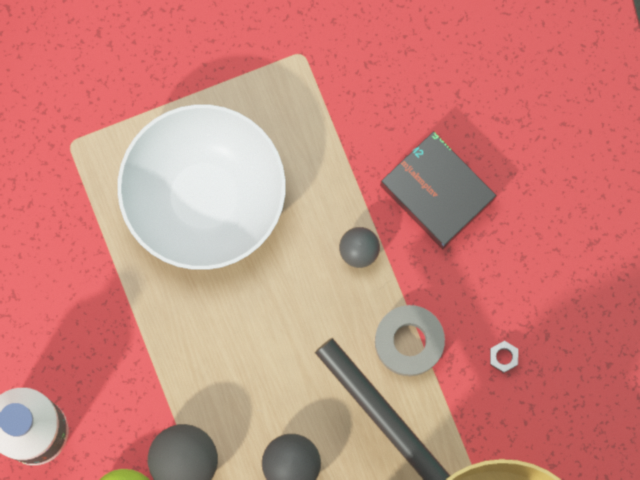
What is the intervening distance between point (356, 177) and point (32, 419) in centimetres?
40.8

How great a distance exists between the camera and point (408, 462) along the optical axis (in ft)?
6.738

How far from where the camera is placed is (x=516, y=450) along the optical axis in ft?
7.043

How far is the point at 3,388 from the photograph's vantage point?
2.155m

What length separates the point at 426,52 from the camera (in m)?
2.209

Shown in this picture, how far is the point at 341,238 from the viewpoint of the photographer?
2.154m

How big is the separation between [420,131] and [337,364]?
0.931ft

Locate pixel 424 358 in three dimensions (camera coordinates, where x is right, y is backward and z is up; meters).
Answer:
(0.100, -2.141, -0.113)

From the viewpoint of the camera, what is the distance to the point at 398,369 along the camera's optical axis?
2140 millimetres

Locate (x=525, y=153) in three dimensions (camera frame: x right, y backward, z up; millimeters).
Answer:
(201, -2193, 85)

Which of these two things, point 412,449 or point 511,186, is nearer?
point 412,449

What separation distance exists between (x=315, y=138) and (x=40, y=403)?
1.260ft

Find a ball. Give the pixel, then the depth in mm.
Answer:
(182,454), 2079 mm

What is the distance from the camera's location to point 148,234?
7.050ft

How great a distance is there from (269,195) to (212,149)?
77 mm

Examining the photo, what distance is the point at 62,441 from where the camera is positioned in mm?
2118

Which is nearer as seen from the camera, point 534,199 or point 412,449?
point 412,449
